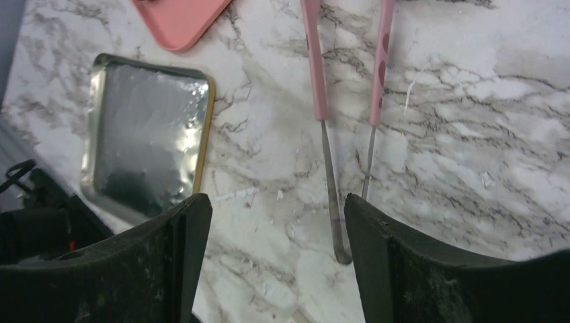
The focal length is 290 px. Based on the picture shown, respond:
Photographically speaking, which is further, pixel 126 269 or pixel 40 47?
pixel 40 47

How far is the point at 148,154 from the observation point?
0.331m

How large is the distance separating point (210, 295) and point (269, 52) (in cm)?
25.3

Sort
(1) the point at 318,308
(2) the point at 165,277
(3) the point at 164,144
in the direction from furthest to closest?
1. (3) the point at 164,144
2. (1) the point at 318,308
3. (2) the point at 165,277

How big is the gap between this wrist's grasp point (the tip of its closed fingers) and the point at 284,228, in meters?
0.125

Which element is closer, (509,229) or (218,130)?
(509,229)

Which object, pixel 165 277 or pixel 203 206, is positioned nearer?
pixel 165 277

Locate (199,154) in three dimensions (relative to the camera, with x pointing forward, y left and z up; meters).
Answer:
(0.295, 0.088, 0.009)

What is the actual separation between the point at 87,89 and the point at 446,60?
409 mm

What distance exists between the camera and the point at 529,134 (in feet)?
0.621

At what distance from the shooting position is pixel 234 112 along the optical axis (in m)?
0.283

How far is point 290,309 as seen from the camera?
10.63 inches

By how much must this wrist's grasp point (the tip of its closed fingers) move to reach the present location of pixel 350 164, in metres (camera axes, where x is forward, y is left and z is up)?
(0.090, -0.057, 0.018)

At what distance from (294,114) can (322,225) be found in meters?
0.100

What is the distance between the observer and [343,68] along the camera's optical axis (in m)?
0.237

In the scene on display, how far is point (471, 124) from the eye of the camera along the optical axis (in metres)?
0.203

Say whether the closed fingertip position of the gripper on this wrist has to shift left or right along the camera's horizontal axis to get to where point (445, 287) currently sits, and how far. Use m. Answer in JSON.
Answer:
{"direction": "right", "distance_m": 0.035}

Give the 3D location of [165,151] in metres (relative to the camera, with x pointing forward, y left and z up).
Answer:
(0.319, 0.134, 0.013)

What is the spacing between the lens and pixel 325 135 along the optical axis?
24.7cm

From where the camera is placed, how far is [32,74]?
1.391ft

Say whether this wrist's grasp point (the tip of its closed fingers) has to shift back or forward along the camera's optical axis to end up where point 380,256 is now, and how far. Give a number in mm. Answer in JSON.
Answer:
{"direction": "back", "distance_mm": 57}

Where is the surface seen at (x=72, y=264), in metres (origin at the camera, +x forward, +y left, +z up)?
(0.061, 0.045, -0.021)

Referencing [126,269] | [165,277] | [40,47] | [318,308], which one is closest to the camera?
[126,269]

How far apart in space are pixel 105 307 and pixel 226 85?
0.246 metres

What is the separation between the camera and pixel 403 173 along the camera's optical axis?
223 mm

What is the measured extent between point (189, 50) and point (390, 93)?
0.679ft
